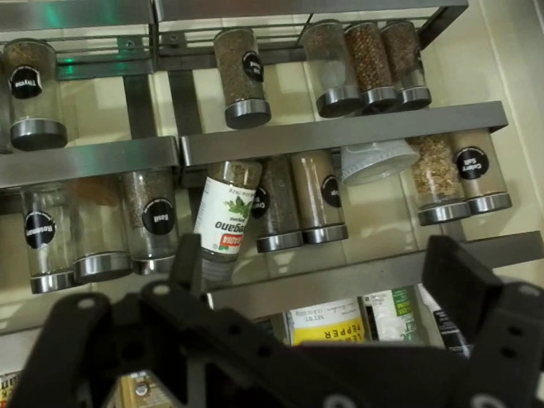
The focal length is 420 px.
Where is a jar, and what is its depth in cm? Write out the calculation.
Position in the image: (241, 69)
Opposite edges: (221, 81), (263, 74)
Apparent span = √((263 - 221)² + (81 - 74)²) = 43 px
Real span ≈ 4.0 cm
Depth = focal length × real span / apparent span = 420 × 4.0 / 43 = 39.1 cm
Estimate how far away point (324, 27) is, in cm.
41.8
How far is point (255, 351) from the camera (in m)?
0.085
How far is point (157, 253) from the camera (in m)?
0.342
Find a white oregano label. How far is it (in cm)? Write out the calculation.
Position in the image: (226, 203)
Opposite edges: (214, 251), (231, 186)
Apparent span = √((231 - 214)² + (251 - 186)²) = 67 px
Real span ≈ 5.6 cm
Depth = focal length × real span / apparent span = 420 × 5.6 / 67 = 35.1 cm
